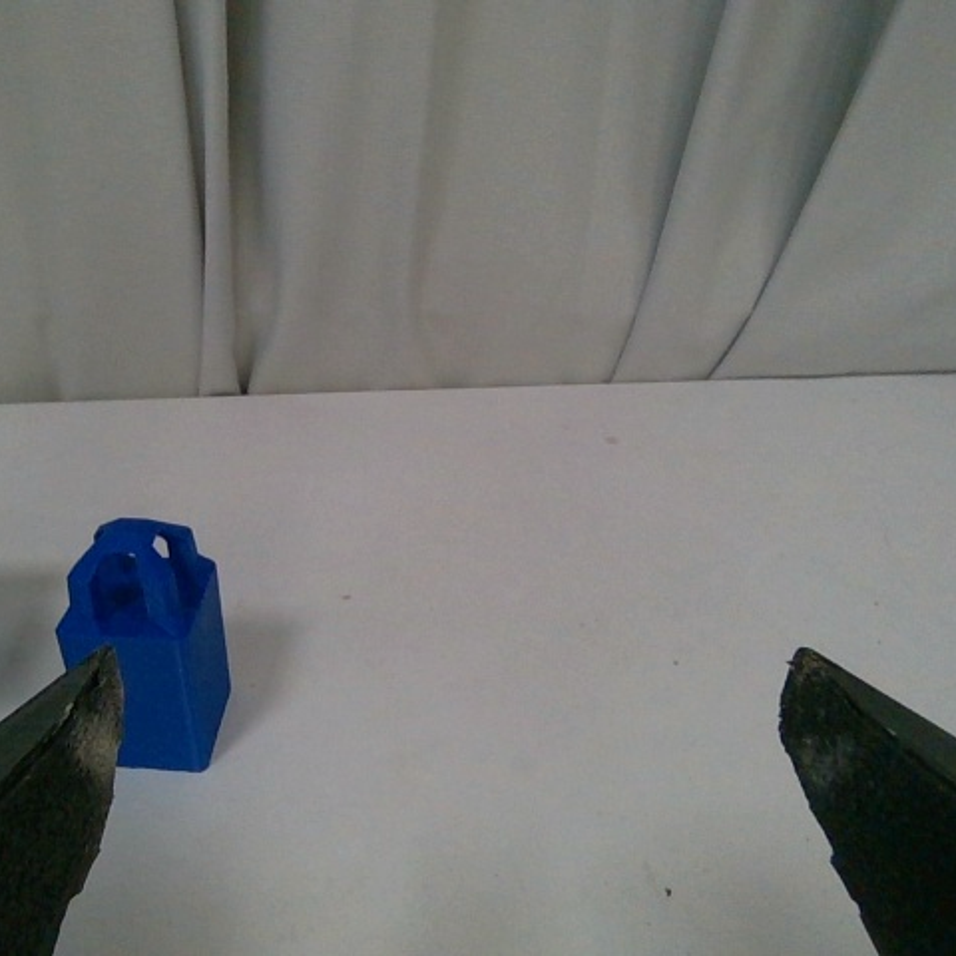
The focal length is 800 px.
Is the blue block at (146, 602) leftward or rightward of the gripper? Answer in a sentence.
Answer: The answer is left.
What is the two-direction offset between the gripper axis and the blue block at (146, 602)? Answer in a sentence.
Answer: It's 85 mm to the left and 98 mm down in the gripper's frame.
